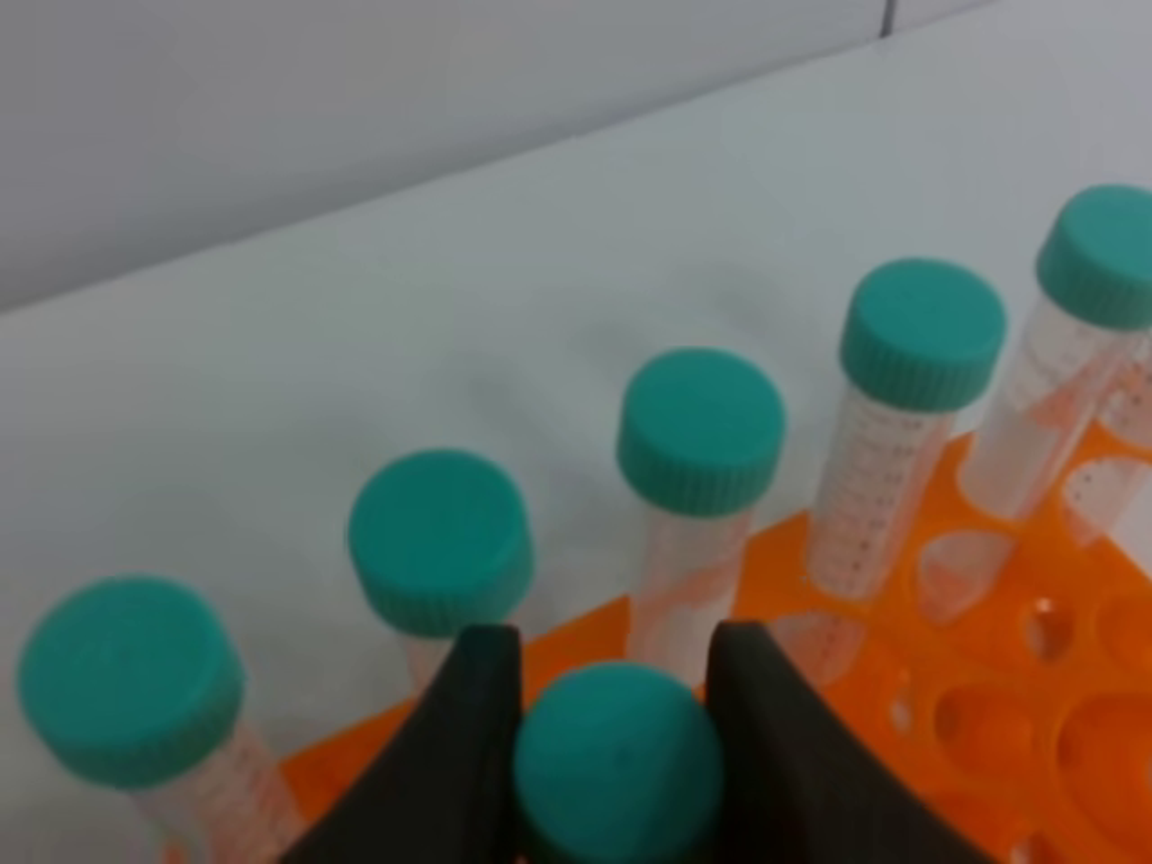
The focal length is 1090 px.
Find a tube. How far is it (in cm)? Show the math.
Position in the image: (616, 765)
Edges: (513, 762), (720, 762)
Size in the image = 720 - 513 = 207 px
Physical size ~ 1.9 cm
Depth = focal length * physical size / size in the image = 1090 * 1.9 / 207 = 10.0 cm
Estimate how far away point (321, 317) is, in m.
0.329
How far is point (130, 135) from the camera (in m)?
0.306
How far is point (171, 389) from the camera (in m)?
0.312
